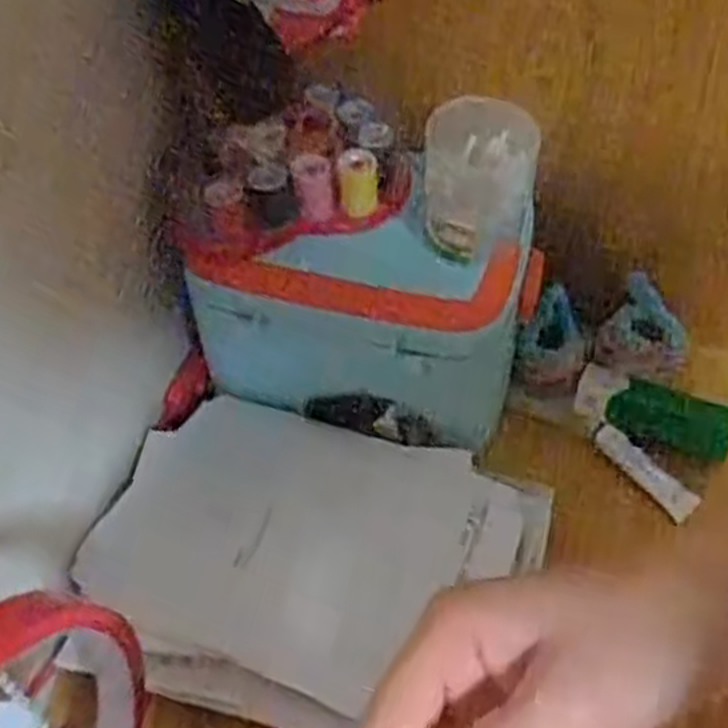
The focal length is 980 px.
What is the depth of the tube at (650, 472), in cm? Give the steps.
Edges: (598, 425), (691, 515)
Real size ≈ 8.6 cm
Apparent size = √((691 - 598)² + (515 - 425)²) = 129 px
Depth = focal length × real size / apparent size = 980 × 8.6 / 129 = 65.3 cm
